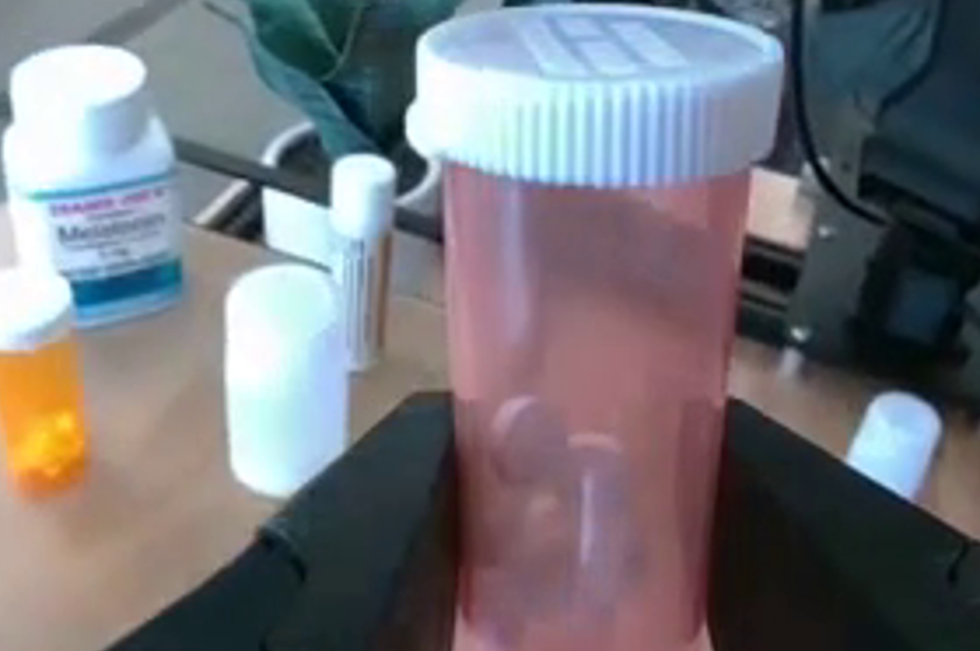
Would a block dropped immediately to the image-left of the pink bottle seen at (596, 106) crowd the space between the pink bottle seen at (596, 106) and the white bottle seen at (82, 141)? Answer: Yes.
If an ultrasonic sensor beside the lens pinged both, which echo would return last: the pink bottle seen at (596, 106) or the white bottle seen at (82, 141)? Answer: The white bottle.
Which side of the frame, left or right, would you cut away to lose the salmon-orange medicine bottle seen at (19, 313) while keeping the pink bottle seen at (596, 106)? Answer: Left.
